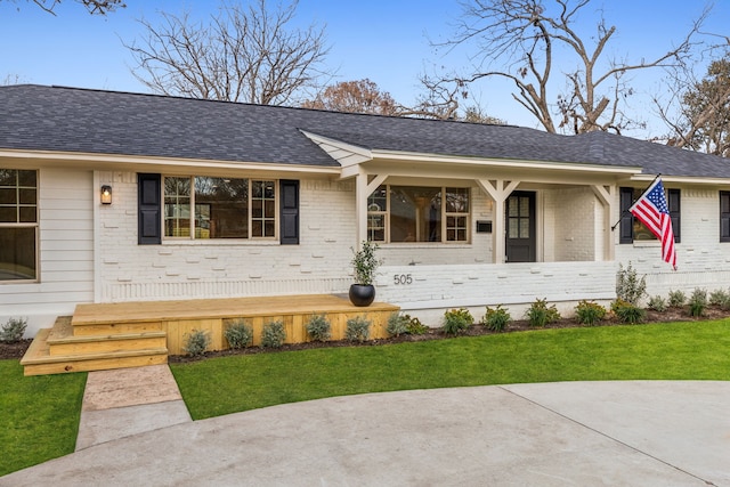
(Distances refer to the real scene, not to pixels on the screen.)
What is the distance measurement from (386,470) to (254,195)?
6.52 metres

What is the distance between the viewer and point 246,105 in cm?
1189

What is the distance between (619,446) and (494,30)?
22.7 meters

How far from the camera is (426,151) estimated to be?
898cm

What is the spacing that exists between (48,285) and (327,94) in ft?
66.0

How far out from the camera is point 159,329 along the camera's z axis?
7.09m

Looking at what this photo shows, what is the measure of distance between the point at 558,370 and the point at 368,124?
7.58 meters

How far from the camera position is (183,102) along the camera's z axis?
37.0 ft

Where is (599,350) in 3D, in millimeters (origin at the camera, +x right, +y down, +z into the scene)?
(3253, 1488, 7695)

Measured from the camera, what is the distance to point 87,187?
834 cm

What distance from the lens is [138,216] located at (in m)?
8.53

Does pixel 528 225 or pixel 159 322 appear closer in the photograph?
pixel 159 322

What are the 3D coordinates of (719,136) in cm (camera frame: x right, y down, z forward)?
(1771, -536, 2772)

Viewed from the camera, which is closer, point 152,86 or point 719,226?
point 719,226

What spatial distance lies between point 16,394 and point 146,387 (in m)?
1.20

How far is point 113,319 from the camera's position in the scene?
6875 mm

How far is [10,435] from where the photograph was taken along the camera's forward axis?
172 inches

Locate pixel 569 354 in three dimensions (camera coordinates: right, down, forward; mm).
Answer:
(2751, 1487, 7449)

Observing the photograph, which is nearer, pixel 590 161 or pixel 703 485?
pixel 703 485

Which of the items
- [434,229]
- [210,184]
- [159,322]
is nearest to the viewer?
[159,322]

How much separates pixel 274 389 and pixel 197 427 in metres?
1.24

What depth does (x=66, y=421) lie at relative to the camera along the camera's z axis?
471 centimetres

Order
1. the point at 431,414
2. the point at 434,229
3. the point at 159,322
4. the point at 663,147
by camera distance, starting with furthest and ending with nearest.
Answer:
the point at 663,147 > the point at 434,229 > the point at 159,322 > the point at 431,414
